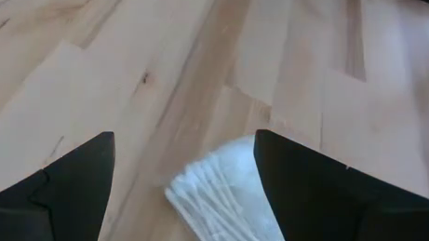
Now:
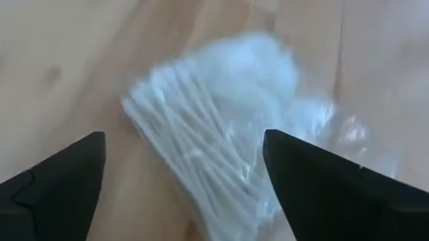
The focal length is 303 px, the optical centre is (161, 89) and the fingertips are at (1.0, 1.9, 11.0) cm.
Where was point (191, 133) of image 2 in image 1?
[216, 216]
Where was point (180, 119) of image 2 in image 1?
[208, 205]
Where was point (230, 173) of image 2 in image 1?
out of view
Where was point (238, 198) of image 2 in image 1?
out of view
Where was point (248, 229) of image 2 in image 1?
out of view
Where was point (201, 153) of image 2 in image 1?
[225, 233]
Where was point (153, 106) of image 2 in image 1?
[188, 195]
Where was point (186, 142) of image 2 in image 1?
[213, 224]
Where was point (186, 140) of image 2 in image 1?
[213, 222]
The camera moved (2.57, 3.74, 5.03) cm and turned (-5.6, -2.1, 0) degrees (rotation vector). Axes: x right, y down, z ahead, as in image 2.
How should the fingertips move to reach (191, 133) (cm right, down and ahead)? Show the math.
In image 1: (216, 216)
Lens distortion: small
Without the rotation = (216, 216) rotated by (5.6, 2.1, 0) degrees = (225, 183)
Disparity in y = 183 - 133 = 50 px
Pixels from centre = 183 - 89 = 94 px
Depth = (focal length * move down - pixels from centre * move ahead) / disparity = (303 * 3.74 - 94 * 5.03) / 50 = (1133.22 - 472.82) / 50 = 660.4 / 50 = 13.2 cm
Right of the camera = (x - centre x) * depth / focal length = (191 - 161) * 13.2 / 303 = 1.3 cm
Down from the camera = (y - centre y) * depth / focal length = (133 - 89) * 13.2 / 303 = 1.9 cm
From the fingertips = (right, down, depth) - fingertips = (1.3, 1.9, 13.2) - (1.0, 1.9, 11.0) = (0.3, 0.0, 2.2) cm
Between the fingers? no
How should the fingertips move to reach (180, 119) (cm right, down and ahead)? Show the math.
In image 1: (208, 205)
Lens distortion: small
Without the rotation = (208, 205) rotated by (5.6, 2.1, 0) degrees = (218, 173)
Disparity in y = 173 - 119 = 54 px
Pixels from centre = 173 - 89 = 84 px
Depth = (focal length * move down - pixels from centre * move ahead) / disparity = (303 * 3.74 - 84 * 5.03) / 54 = (1133.22 - 422.52) / 54 = 710.7 / 54 = 13.2 cm
Right of the camera = (x - centre x) * depth / focal length = (180 - 161) * 13.2 / 303 = 0.8 cm
Down from the camera = (y - centre y) * depth / focal length = (119 - 89) * 13.2 / 303 = 1.3 cm
From the fingertips = (right, down, depth) - fingertips = (0.8, 1.3, 13.2) - (1.0, 1.9, 11.0) = (-0.2, -0.6, 2.2) cm
Between the fingers? no
